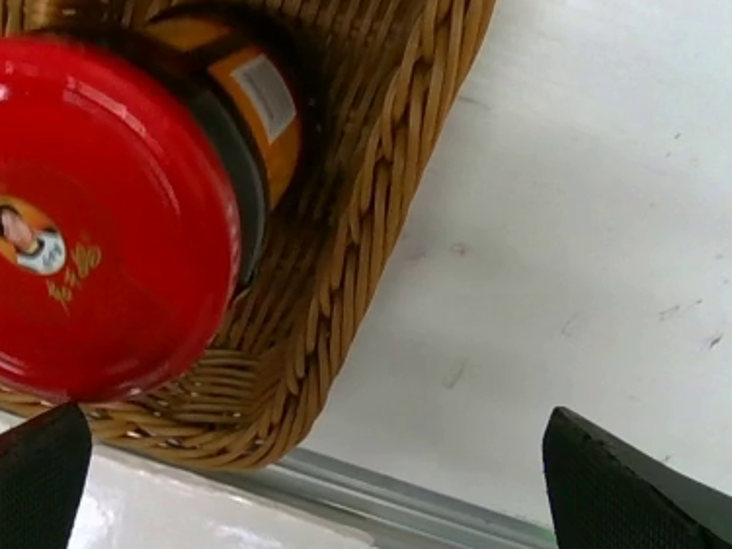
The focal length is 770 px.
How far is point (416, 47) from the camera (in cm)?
18.8
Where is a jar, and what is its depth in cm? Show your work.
Position in the image: (69, 188)
Opposite edges: (67, 36), (123, 395)
Size in the image = √((123 − 67)² + (395 − 36)²) = 363 px
Physical size ≈ 6.2 cm
Depth = focal length × physical size ÷ size in the image = 770 × 6.2 ÷ 363 = 13.2 cm
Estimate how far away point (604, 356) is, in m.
0.287
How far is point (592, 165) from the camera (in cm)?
25.4
